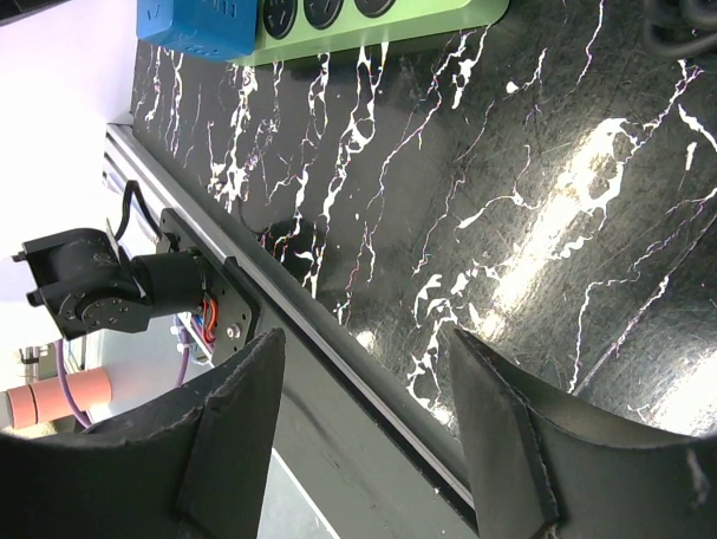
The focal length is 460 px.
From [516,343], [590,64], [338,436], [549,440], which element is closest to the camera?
[549,440]

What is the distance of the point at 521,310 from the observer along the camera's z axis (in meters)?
0.249

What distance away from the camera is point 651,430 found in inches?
2.75

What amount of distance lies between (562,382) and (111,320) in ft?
1.181

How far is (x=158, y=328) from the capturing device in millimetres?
600

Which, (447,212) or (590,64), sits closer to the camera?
(590,64)

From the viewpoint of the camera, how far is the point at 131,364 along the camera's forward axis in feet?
2.260

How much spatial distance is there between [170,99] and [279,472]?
405mm

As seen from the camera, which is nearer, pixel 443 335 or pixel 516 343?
pixel 516 343

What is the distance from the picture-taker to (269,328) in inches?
16.63

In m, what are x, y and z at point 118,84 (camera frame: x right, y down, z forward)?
(-0.311, -0.240, 0.609)

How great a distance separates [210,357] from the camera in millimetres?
509

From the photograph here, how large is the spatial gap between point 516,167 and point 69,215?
67.2 centimetres

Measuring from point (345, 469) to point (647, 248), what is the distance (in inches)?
10.76

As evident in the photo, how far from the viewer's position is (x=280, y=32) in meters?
0.319

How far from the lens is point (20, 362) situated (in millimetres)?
1199

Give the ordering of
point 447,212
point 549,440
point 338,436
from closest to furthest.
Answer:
point 549,440 → point 447,212 → point 338,436

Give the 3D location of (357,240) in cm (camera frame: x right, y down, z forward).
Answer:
(-0.1, -2.0, 33.2)

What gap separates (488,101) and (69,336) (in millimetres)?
371

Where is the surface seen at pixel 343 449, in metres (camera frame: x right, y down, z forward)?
(-0.012, 0.144, 0.366)

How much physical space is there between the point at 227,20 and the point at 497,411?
0.315 meters

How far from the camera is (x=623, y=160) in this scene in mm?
206

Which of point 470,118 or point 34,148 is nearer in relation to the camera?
point 470,118
